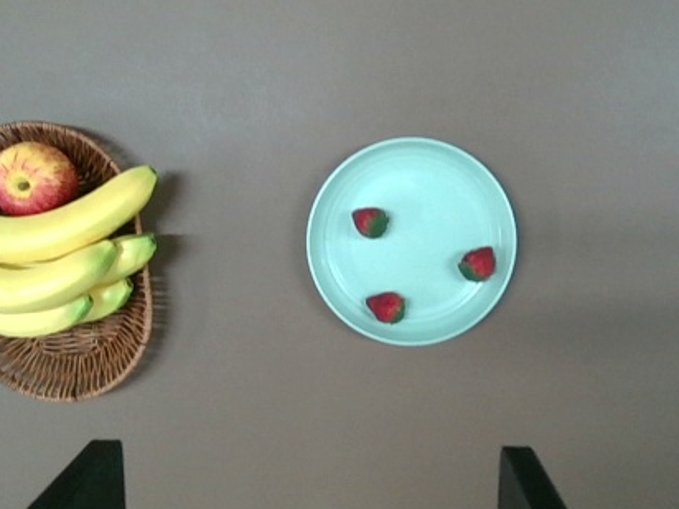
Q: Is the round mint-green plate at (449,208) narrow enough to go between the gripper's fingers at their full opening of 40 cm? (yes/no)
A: Yes.
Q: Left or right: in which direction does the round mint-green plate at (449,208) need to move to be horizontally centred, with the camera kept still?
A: Left.
